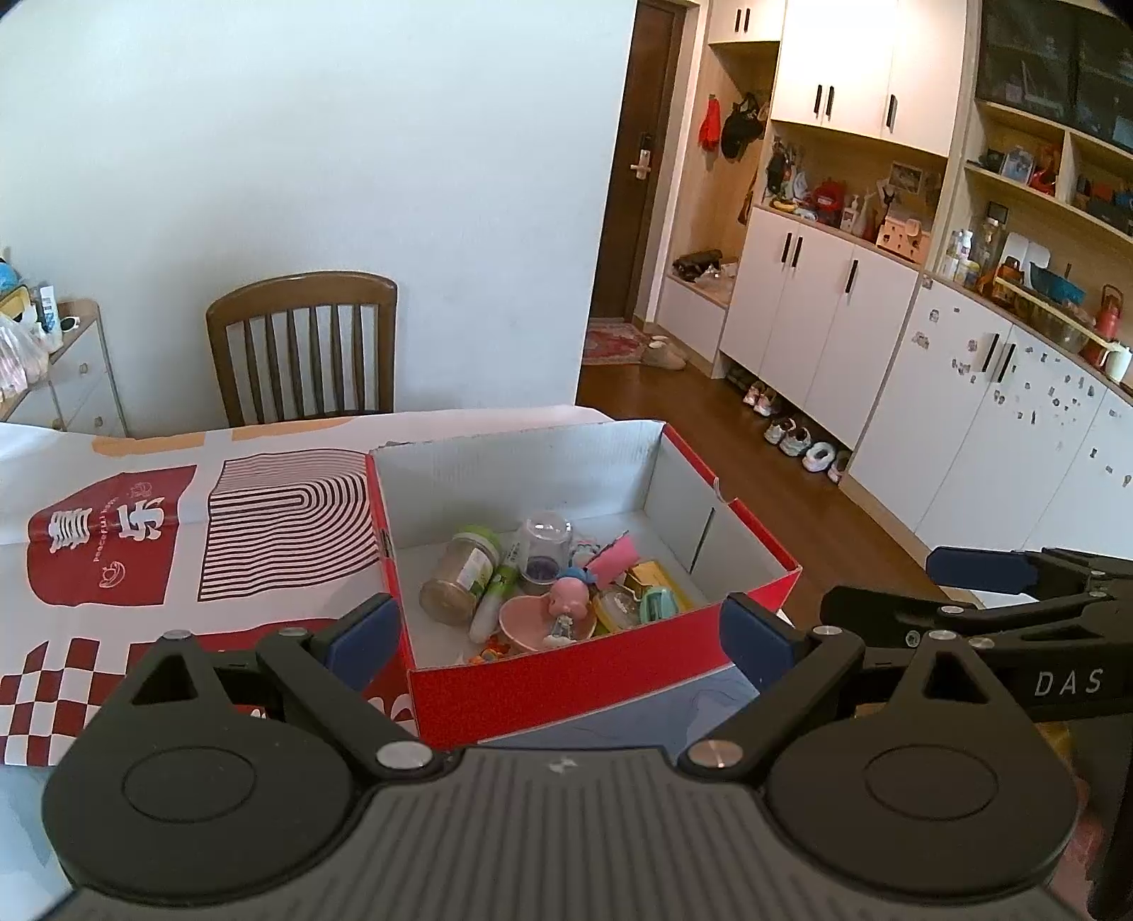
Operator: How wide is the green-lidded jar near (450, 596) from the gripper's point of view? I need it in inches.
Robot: around 1.6 in
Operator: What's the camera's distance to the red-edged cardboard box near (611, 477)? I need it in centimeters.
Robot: around 51.1 cm
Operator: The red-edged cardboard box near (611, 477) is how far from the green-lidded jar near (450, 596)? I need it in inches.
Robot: around 8.0 in
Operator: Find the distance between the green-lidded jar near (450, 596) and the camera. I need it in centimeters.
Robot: around 38.3 cm
